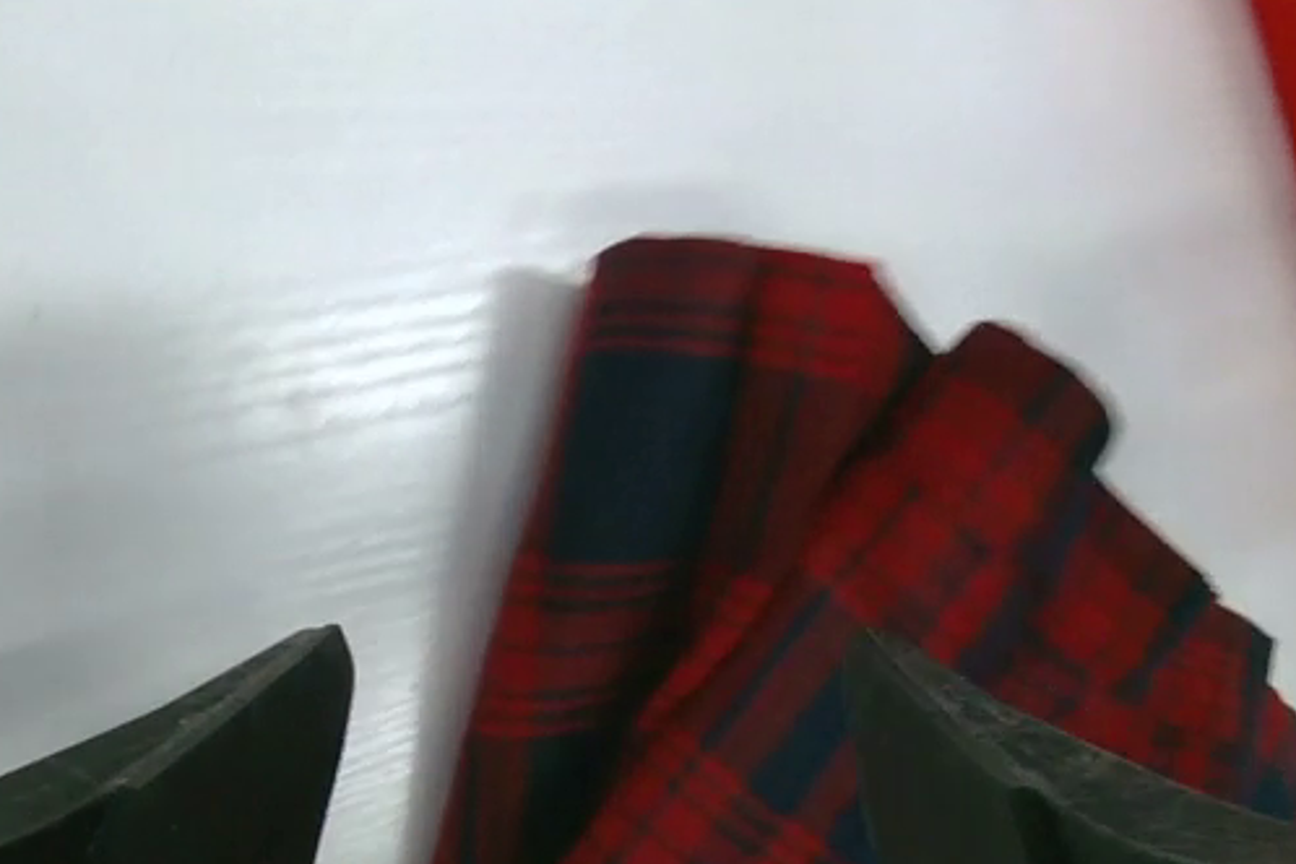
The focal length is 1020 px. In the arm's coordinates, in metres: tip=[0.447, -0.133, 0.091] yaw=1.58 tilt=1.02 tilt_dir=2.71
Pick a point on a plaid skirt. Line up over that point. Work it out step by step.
Plaid skirt: pixel (784, 732)
Spot straight below the gripper: (398, 612)
Error right in the image ≈ 0.069 m
Error up in the image ≈ -0.027 m
Image right, in the arm's axes = (cos(yaw), sin(yaw)) = (cos(1.58), sin(1.58)) = (-0.009, 1.000)
Image up, in the arm's axes = (-sin(yaw), cos(yaw)) = (-1.000, -0.009)
Move = error right × image right + error up × image up = 0.069 × (-0.009, 1.000) + (-0.027) × (-1.000, -0.009) = (0.026, 0.069) m
Target = tip + move = (0.447, -0.133) + (0.026, 0.069) = (0.473, -0.064) m
Distance to move = √(0.026² + 0.069²) = 0.074 m
Lined up already (within 0.02 m)? 0.074 ≥ 0.02, so no
